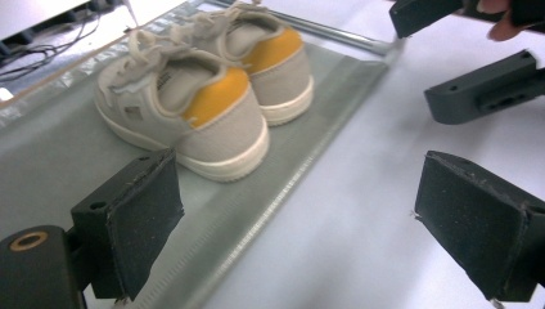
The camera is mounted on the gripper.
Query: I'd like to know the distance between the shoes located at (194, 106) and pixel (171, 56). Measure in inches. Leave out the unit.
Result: 2.1
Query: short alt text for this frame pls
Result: Pair of sneakers on a grey fabric shelf
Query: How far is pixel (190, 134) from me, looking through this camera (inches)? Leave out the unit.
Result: 6.4
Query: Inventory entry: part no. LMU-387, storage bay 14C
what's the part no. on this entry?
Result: LMU-387
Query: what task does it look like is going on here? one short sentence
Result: It looks like shoes are being placed on or taken off a rack using grippers.
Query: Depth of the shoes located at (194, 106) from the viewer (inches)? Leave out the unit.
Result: 6.0
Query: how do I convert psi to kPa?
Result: Multiply the psi value by about 6.895 to get kPa.
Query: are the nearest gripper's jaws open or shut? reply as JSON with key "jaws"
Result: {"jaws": "open"}
